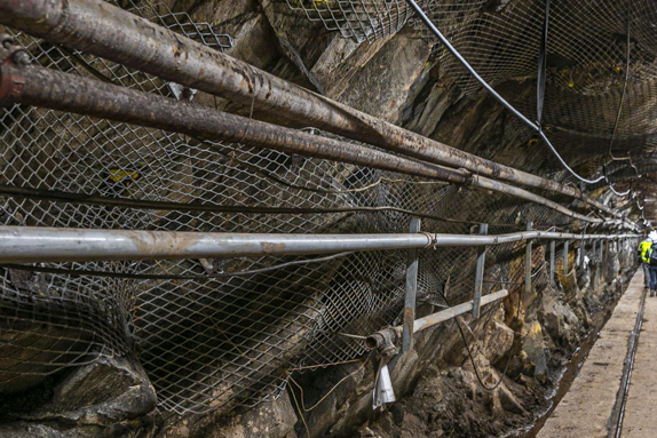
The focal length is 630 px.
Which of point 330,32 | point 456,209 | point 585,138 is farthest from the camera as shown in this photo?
point 585,138

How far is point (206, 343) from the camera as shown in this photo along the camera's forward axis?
3.46 m

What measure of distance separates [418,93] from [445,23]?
56 cm

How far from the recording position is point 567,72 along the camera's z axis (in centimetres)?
593

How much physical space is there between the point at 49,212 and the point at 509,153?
5485mm

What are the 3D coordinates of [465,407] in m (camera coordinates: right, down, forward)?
(1.40, 1.93, 6.09)

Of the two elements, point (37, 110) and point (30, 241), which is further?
point (37, 110)

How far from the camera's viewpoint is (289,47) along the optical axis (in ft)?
10.7

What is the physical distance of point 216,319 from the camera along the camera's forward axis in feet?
11.3

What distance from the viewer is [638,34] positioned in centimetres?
530

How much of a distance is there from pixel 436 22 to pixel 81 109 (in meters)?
2.94

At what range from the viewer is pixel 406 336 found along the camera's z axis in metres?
3.87

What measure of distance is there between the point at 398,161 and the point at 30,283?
1.64m

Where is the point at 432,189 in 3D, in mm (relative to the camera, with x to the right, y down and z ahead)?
(830, -226, 4898)

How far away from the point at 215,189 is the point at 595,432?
15.1 feet

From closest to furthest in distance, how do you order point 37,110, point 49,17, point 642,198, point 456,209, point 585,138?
point 49,17 → point 37,110 → point 456,209 → point 585,138 → point 642,198

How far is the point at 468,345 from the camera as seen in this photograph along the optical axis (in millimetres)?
6055

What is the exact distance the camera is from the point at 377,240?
314 cm

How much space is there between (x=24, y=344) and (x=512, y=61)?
4346 mm

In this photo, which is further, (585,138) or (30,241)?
(585,138)

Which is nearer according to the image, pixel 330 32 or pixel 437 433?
pixel 330 32

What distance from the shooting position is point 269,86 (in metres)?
2.21

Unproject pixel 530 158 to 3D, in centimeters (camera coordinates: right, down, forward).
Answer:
(256, -76, 770)
